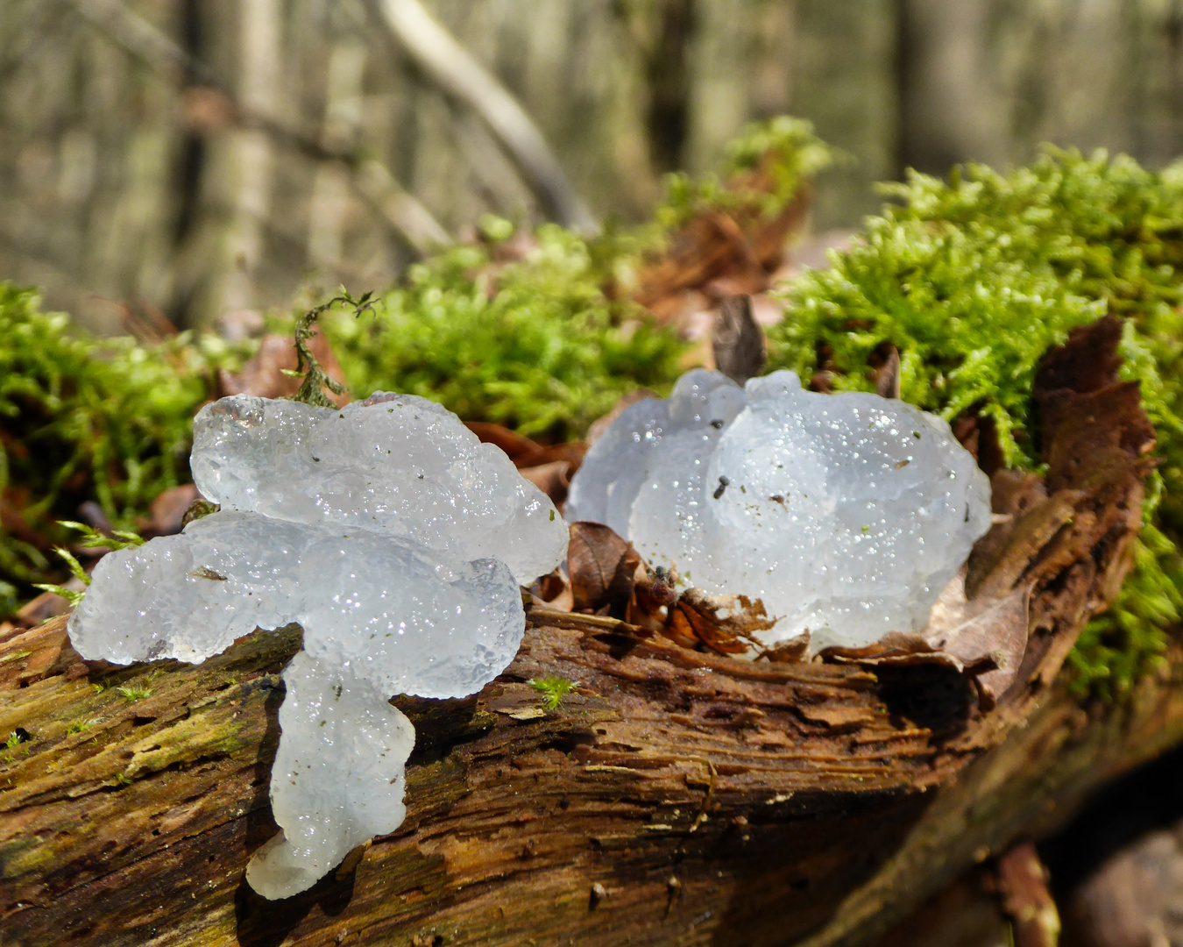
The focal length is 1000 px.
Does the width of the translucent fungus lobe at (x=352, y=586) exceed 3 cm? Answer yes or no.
Yes
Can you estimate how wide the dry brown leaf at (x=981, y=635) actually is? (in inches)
Approximately 0.5 in
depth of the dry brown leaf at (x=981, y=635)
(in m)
Approximately 0.121 m
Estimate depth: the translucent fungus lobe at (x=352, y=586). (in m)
Approximately 0.092 m
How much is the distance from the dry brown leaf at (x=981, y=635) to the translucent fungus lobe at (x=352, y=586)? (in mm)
Approximately 75 mm
